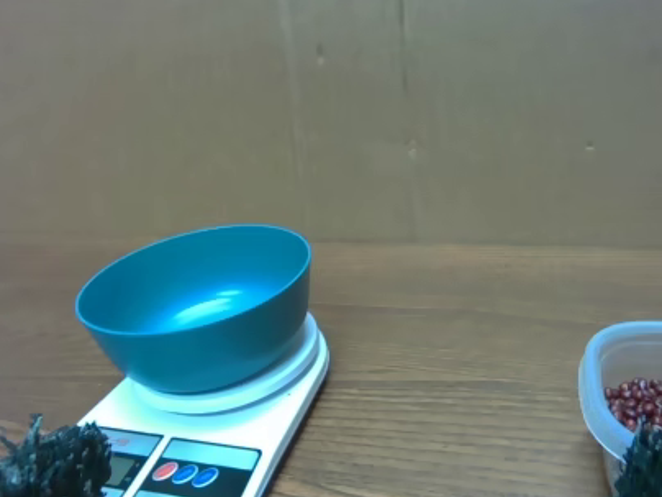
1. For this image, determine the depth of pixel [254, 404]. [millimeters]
368 millimeters
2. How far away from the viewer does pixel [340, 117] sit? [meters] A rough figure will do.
0.62 meters
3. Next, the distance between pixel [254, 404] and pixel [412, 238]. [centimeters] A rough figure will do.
34 centimeters
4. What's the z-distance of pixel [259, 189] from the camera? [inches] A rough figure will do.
28 inches
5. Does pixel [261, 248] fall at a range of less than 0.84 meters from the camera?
yep
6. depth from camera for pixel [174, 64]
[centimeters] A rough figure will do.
68 centimeters
